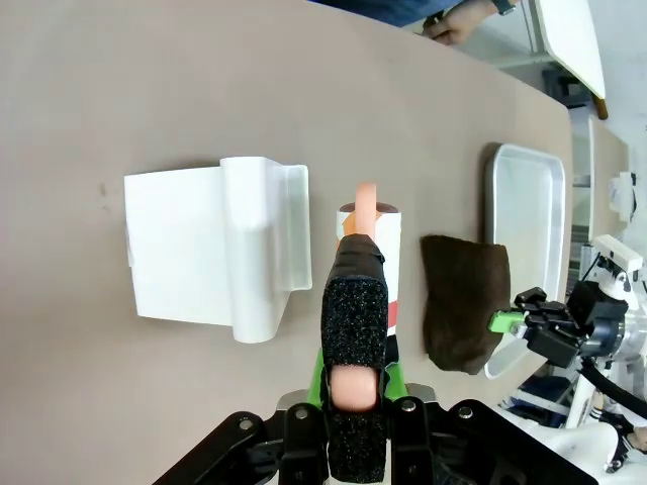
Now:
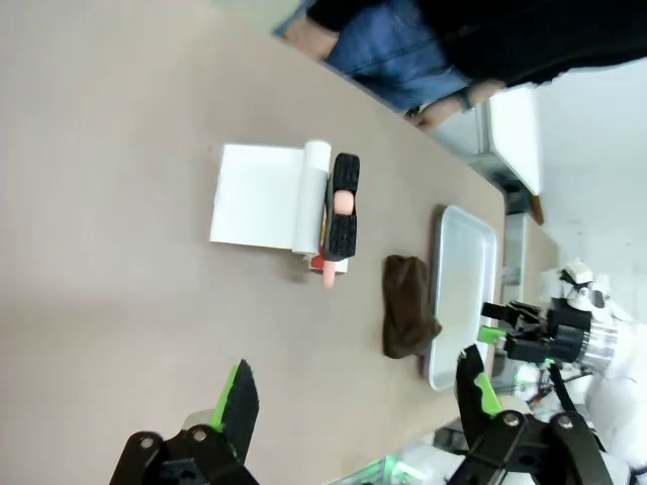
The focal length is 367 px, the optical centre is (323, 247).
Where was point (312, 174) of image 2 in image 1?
[236, 217]
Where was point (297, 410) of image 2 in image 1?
hidden
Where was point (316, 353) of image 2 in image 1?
hidden
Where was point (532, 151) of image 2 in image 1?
[592, 46]
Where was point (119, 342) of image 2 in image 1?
[77, 445]
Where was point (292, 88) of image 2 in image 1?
[222, 45]
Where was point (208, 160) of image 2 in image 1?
[107, 207]
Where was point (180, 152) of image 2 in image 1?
[65, 212]
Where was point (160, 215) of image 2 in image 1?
[66, 305]
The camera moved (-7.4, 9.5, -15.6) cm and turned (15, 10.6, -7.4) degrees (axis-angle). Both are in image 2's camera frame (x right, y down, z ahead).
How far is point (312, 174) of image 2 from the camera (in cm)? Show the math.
In image 1: (236, 217)
Lens distortion: small
Corrected for the turn = (236, 217) rotated by (-15, -10.6, 7.4) degrees = (157, 299)
Disparity in x = 157 − 312 = -155 px
Pixels from centre = 157 − 323 = -166 px
Depth = (focal length × move right − pixels from centre × move ahead) ÷ disparity = (367 × (-7.4) − (-166) × (-15.6)) ÷ (-155) = (-2715.8 − 2589.6) ÷ (-155) = -5305.4 ÷ (-155) = 34.2 cm
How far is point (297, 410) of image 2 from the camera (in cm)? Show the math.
In image 1: hidden, so can't triangulate
Depth ≈ 43.8 cm
